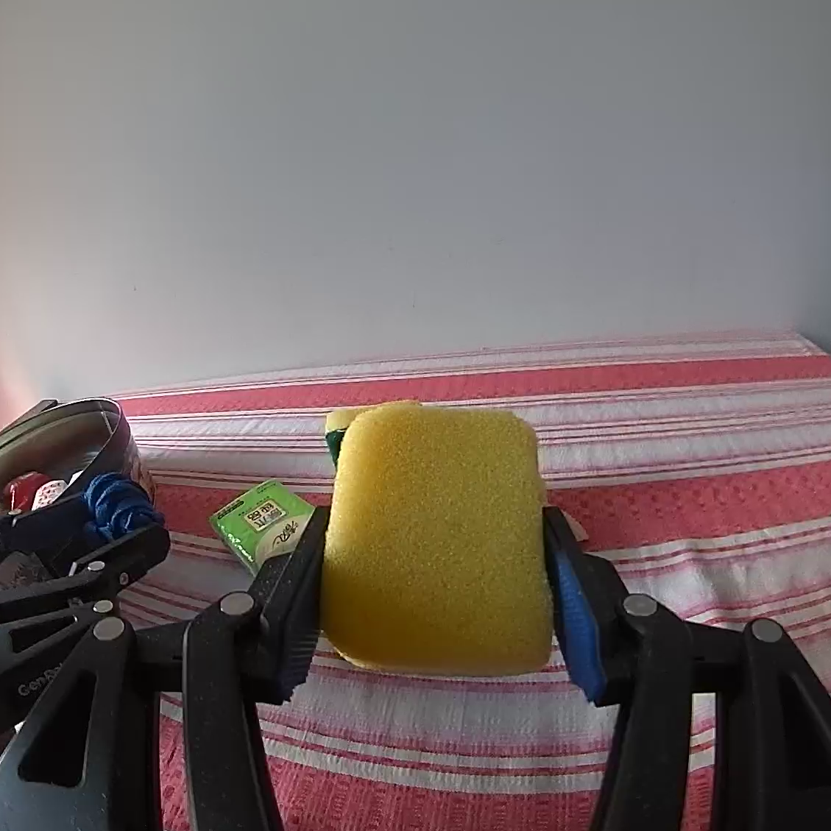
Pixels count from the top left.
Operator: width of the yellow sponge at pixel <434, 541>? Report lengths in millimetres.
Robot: 52 mm
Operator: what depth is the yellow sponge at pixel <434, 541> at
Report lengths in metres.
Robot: 0.10 m
